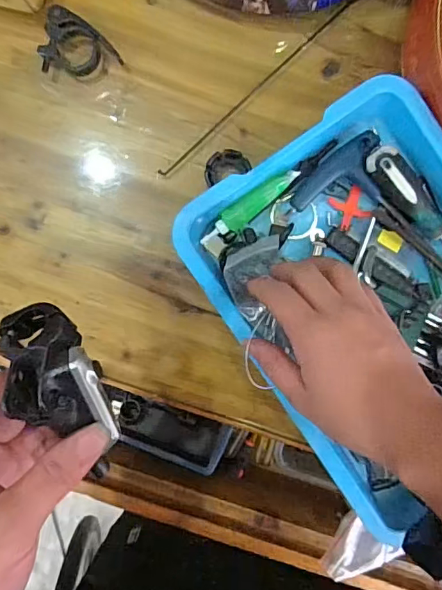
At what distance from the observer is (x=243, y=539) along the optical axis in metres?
0.47

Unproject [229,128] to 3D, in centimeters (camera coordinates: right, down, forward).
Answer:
(0.8, -14.5, 42.4)

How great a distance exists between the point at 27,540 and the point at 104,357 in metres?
0.21

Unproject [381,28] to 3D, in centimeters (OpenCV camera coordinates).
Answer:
(13.9, -23.1, 42.2)

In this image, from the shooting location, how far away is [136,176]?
424 millimetres

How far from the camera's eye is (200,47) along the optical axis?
436 mm

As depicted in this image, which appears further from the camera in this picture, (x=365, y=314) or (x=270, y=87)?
(x=270, y=87)

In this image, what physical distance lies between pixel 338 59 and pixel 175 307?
257mm

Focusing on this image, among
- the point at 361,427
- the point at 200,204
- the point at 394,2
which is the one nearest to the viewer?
the point at 361,427

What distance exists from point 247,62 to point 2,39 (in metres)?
0.21

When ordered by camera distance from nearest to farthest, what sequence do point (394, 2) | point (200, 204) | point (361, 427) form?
point (361, 427) < point (200, 204) < point (394, 2)

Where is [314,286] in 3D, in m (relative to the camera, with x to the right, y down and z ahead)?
(0.062, -0.005, 0.323)

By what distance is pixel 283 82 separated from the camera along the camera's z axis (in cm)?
42.4

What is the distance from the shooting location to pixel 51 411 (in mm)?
236

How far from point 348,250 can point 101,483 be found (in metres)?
0.32

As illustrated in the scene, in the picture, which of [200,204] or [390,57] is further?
[390,57]

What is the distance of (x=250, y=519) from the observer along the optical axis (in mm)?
483

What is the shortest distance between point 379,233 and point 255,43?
20.3 cm

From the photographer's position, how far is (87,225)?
1.410ft

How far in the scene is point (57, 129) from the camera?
42.7cm

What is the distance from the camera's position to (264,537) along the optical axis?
1.558 ft

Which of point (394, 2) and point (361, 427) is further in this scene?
point (394, 2)

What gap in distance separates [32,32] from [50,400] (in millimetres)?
346
